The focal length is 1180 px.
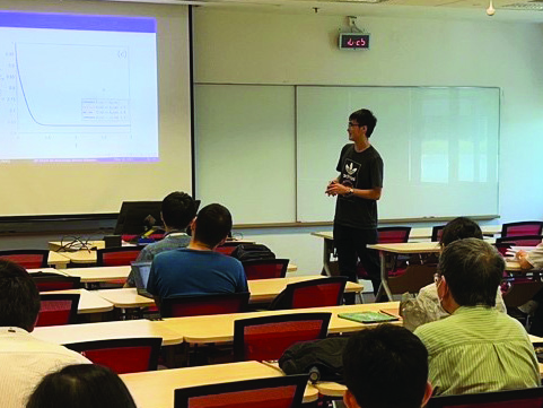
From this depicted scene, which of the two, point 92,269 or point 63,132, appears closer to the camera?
point 92,269

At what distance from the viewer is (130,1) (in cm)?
1234

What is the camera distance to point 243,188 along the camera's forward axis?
13136mm

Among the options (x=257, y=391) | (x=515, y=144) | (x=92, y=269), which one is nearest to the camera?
(x=257, y=391)

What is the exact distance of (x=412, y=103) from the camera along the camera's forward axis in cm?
1379

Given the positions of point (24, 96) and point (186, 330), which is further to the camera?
point (24, 96)

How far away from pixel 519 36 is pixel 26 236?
6.28 metres

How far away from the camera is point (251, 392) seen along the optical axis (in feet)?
13.0

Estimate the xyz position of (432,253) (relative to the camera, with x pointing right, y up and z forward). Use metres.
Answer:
(1.35, -0.41, 9.84)

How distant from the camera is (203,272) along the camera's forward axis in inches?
248

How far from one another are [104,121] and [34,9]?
1.27 meters

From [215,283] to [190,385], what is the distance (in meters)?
2.15

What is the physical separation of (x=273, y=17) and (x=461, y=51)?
2.40 metres

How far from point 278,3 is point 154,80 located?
1.52m

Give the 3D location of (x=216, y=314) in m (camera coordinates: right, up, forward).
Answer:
(-0.28, -0.57, 6.16)

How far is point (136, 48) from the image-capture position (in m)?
12.4

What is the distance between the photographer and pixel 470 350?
153 inches

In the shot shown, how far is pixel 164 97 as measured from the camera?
1253 centimetres

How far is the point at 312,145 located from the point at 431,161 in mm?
1548

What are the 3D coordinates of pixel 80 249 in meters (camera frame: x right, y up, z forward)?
(-1.60, -0.39, 10.20)

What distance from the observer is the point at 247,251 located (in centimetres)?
898

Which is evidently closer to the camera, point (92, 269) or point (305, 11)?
point (92, 269)

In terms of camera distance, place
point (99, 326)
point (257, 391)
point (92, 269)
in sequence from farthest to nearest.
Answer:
point (92, 269) → point (99, 326) → point (257, 391)
